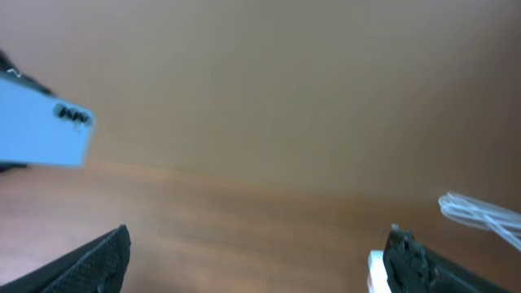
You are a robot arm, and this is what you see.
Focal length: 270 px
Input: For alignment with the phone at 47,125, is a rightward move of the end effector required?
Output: No.
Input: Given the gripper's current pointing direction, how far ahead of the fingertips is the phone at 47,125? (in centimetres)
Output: 17.1 centimetres.
